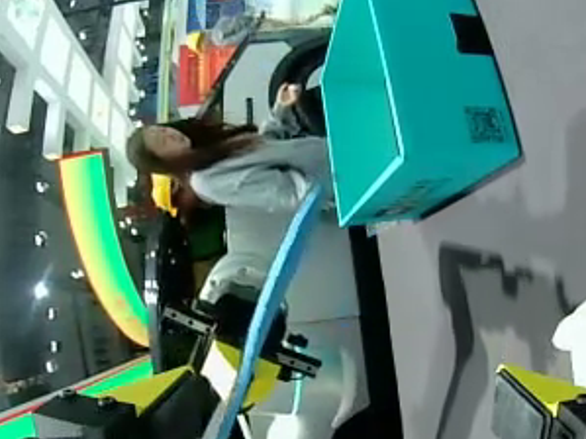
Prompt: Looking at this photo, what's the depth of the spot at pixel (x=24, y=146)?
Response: Approximately 19.3ft

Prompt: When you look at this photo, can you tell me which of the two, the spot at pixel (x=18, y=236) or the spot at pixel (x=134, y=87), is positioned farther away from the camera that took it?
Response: The spot at pixel (x=134, y=87)

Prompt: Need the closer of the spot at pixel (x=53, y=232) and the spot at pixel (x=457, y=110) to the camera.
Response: The spot at pixel (x=457, y=110)

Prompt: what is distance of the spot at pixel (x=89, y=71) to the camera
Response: Approximately 22.6ft

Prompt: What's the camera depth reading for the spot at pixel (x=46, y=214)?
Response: Approximately 20.4ft

